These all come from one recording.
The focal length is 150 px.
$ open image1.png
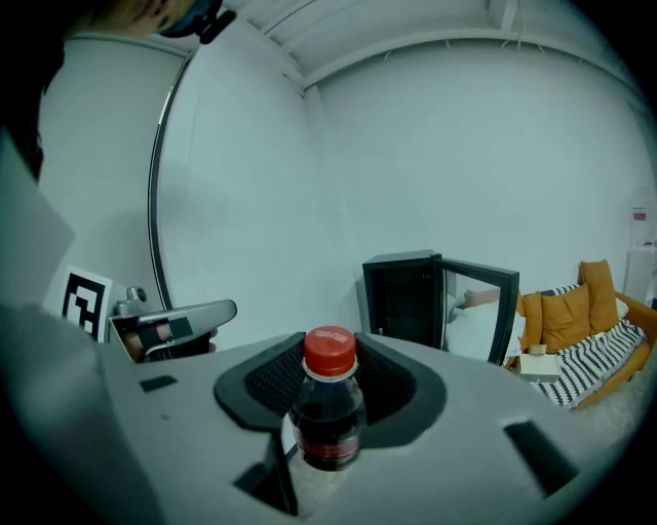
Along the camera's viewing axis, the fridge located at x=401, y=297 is ninety-four centimetres out.
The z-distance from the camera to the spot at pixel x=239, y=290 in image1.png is fifty-six centimetres.
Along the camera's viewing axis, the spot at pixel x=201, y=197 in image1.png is forty-five centimetres out.
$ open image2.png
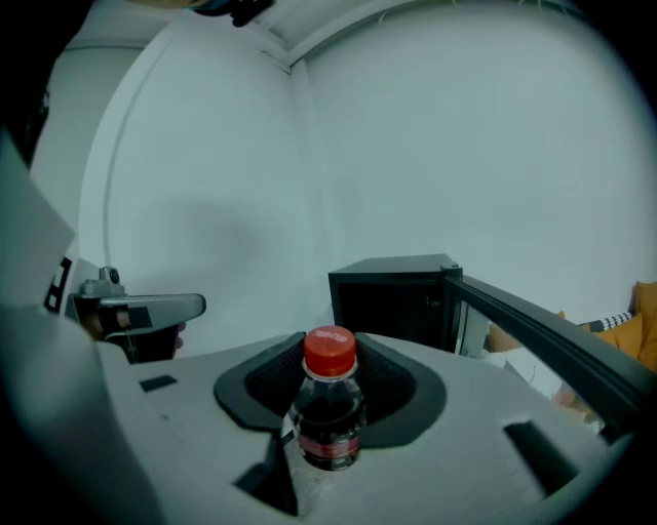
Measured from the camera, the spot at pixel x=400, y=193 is sixty-seven centimetres away.
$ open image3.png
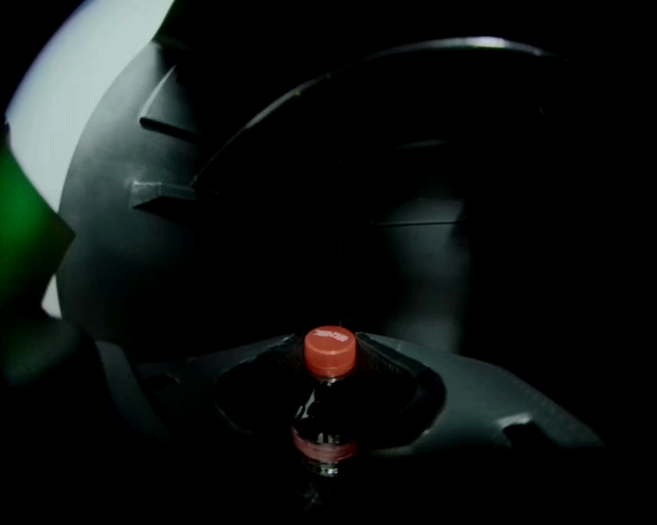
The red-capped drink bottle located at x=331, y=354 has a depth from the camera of eight centimetres.
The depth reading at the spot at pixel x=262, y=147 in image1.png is seventy-two centimetres.
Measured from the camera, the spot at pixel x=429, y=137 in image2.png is fifty-four centimetres away.
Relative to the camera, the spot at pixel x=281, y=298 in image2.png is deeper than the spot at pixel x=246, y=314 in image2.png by fifteen centimetres.
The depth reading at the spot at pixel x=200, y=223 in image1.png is forty-five centimetres.
